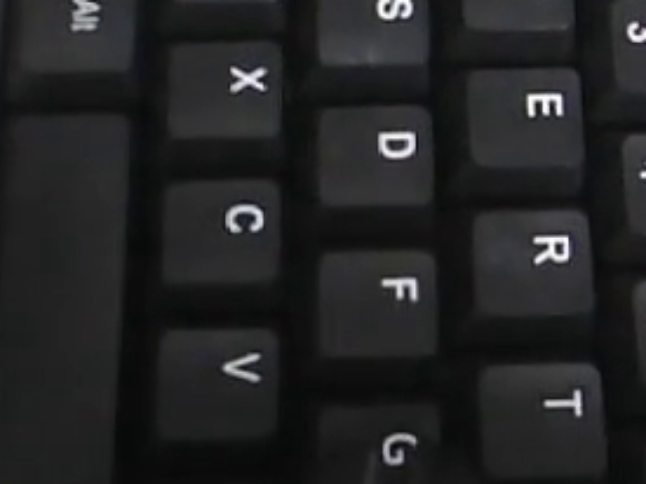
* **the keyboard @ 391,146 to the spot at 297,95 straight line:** 0.6 inches.
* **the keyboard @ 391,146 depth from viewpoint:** 5.7 inches.
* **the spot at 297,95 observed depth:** 5.9 inches.
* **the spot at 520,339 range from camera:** 5.5 inches.
